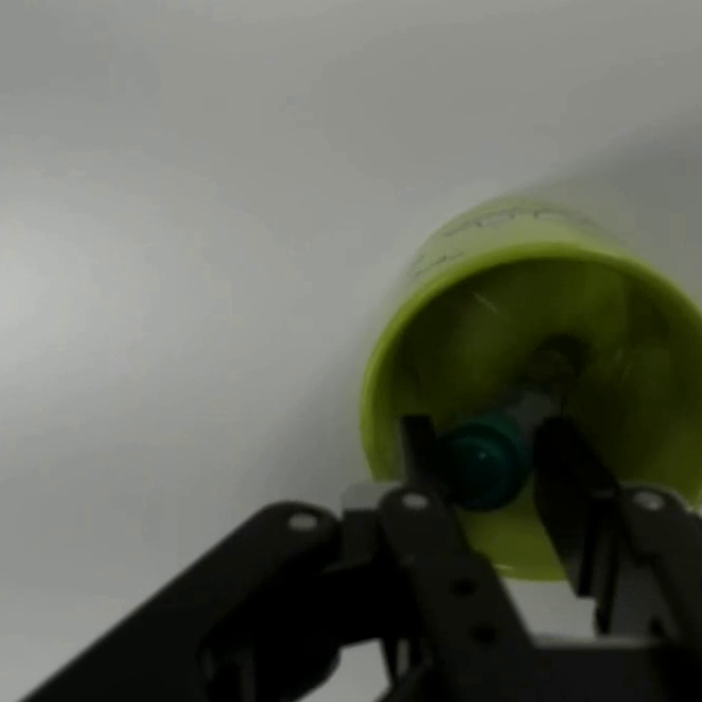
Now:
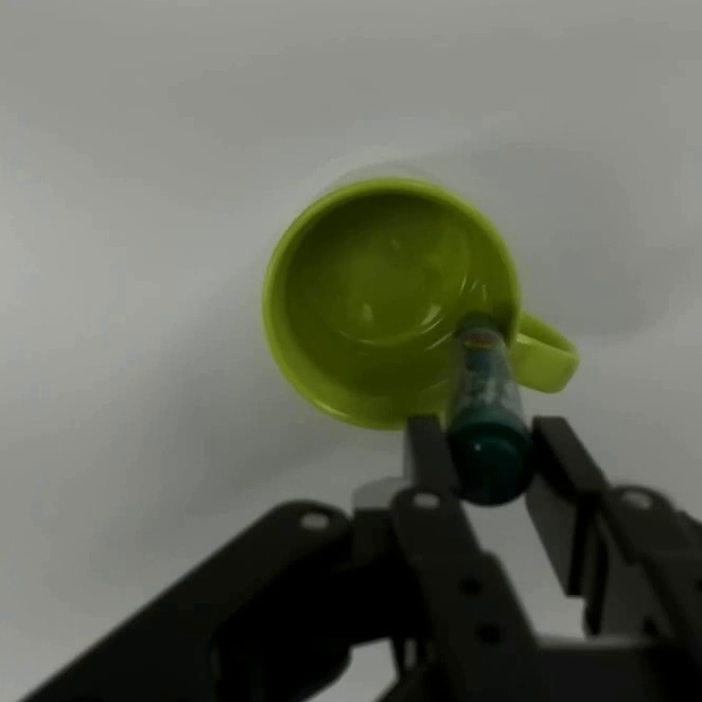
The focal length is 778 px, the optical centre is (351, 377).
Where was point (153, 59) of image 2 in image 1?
[208, 144]
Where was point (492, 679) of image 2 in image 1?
on the gripper
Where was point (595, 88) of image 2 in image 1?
out of view
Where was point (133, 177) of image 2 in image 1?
[211, 286]
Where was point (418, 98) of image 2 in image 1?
[544, 116]
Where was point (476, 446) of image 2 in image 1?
moved
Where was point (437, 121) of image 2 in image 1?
[575, 140]
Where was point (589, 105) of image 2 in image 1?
out of view
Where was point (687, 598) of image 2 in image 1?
on the gripper
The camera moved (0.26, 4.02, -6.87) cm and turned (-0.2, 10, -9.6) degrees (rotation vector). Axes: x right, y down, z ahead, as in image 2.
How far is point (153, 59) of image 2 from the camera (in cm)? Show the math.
Match in image 1: (208, 144)
Lens distortion: small
With the camera's turn undone = (208, 144) rotated by (0.2, -10, 9.6) degrees = (106, 97)
Parallax in x = 106 − 153 = -47 px
Pixels from centre = 106 − 351 = -245 px
Depth = (focal length × move right − pixels from centre × move ahead) / parallax = (778 × 0.26 − (-245) × (-6.87)) / (-47) = (202.28 − 1683.15) / (-47) = -1480.87 / (-47) = 31.5 cm
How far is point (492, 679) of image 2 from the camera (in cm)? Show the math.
Match in image 1: it moves with the camera, so can't triangulate
Estimated depth ≈ 8.0 cm
